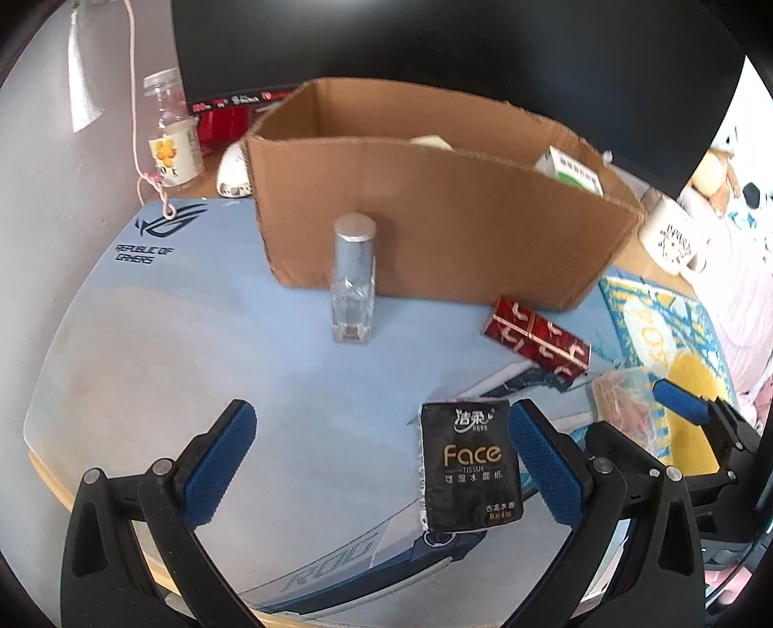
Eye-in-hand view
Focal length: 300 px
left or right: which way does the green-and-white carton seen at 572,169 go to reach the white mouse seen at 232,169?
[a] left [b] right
[a] left

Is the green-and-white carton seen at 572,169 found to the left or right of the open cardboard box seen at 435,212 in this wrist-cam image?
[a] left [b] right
[b] right

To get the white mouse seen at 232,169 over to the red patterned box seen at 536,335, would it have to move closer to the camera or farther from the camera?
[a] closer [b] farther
[a] closer

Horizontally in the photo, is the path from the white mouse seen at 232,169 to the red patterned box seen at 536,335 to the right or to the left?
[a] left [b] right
[b] right

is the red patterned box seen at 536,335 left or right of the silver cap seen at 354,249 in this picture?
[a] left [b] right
[b] right

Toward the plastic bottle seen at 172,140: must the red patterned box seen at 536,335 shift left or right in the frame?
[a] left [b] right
[a] left

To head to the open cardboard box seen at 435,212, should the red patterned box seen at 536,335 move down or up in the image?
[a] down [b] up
[b] up

